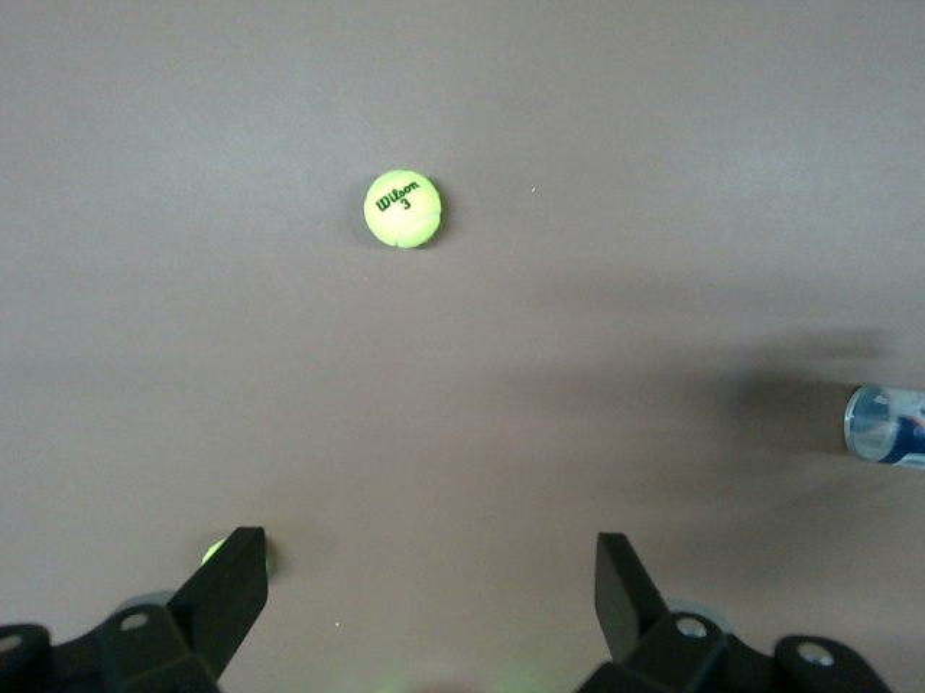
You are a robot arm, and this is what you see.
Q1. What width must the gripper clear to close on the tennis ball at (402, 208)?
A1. About 6.7 cm across.

